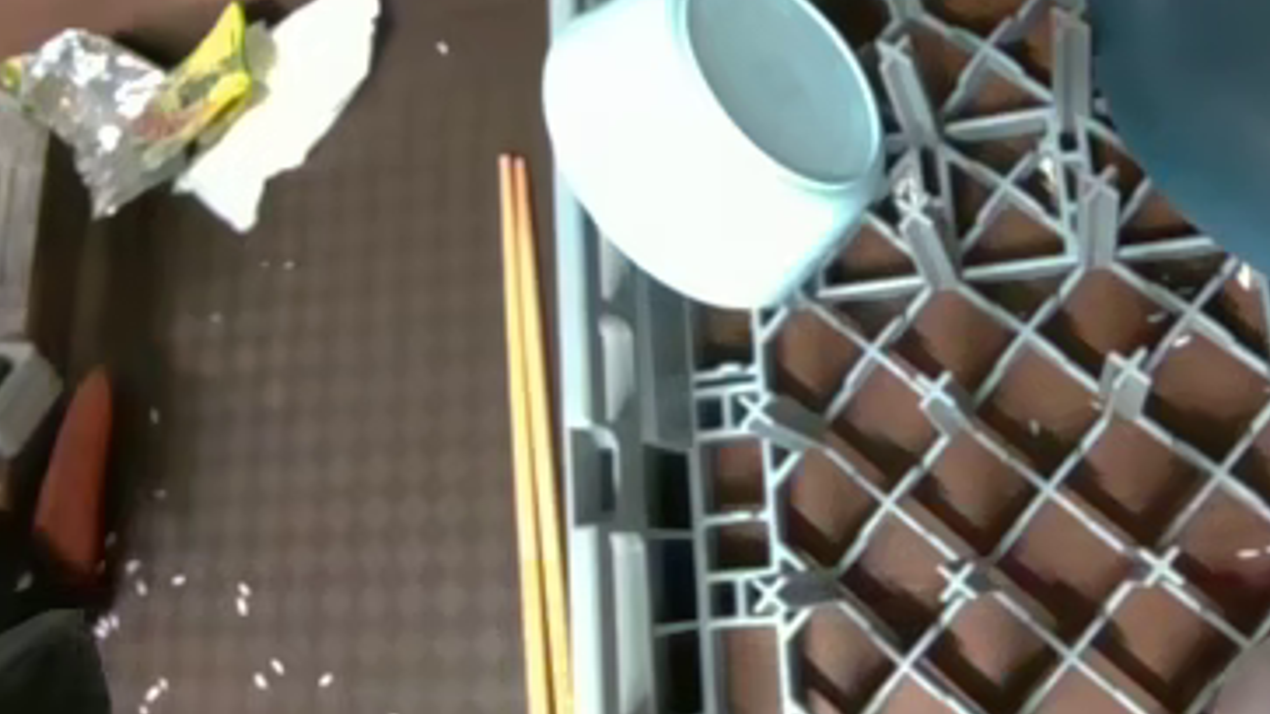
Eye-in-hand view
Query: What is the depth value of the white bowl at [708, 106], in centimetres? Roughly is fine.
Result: I'd estimate 33cm.
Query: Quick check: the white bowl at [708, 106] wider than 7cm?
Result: Yes
